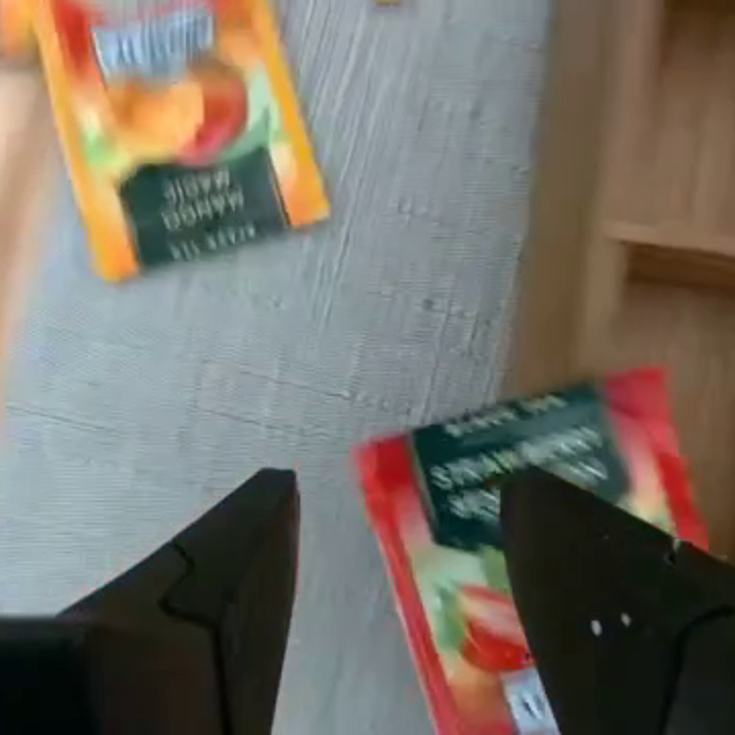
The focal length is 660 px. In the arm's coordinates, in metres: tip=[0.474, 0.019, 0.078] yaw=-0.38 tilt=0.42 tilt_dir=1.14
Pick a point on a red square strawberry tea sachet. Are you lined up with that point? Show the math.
Red square strawberry tea sachet: pixel (452, 580)
Going straight down, the gripper lands at: (393, 473)
Error right in the image ~ 0.011 m
Error up in the image ~ -0.020 m
Image right, in the arm's axes = (cos(yaw), sin(yaw)) = (cos(-0.38), sin(-0.38)) = (0.929, -0.371)
Image up, in the arm's axes = (-sin(yaw), cos(yaw)) = (0.371, 0.929)
Move = error right * image right + error up * image up = 0.011 * (0.929, -0.371) + (-0.020) * (0.371, 0.929) = (0.003, -0.023) m
Target = tip + move = (0.474, 0.019) + (0.003, -0.023) = (0.477, -0.004) m
Length of the move = sqrt(0.003**2 + (-0.023)**2) = 0.023 m
Lined up (within 0.02 m)? 0.023 >= 0.02, so no
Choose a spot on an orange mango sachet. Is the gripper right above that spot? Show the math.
Orange mango sachet: pixel (180, 133)
Going straight down, the gripper lands at: (393, 473)
Error right in the image ~ -0.053 m
Error up in the image ~ 0.087 m
Image right, in the arm's axes = (cos(yaw), sin(yaw)) = (cos(-0.38), sin(-0.38)) = (0.929, -0.371)
Image up, in the arm's axes = (-sin(yaw), cos(yaw)) = (0.371, 0.929)
Move = error right * image right + error up * image up = -0.053 * (0.929, -0.371) + 0.087 * (0.371, 0.929) = (-0.017, 0.100) m
Target = tip + move = (0.474, 0.019) + (-0.017, 0.100) = (0.457, 0.119) m
Length of the move = sqrt((-0.017)**2 + 0.100**2) = 0.101 m
Lined up (within 0.02 m)? 0.101 >= 0.02, so no
